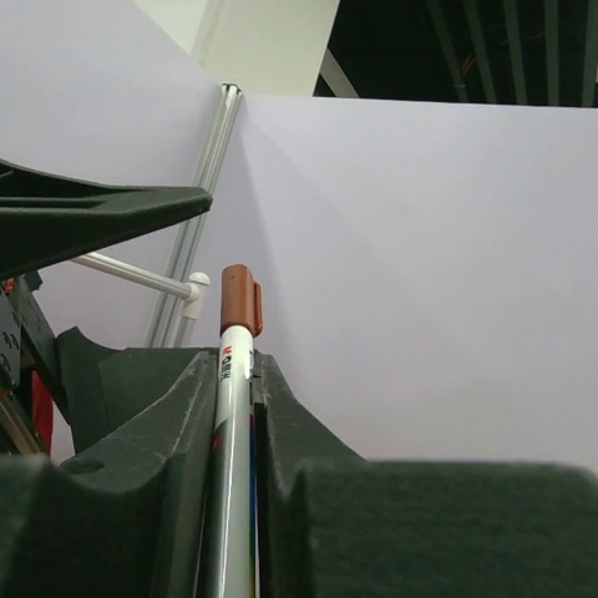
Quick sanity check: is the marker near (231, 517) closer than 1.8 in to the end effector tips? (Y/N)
N
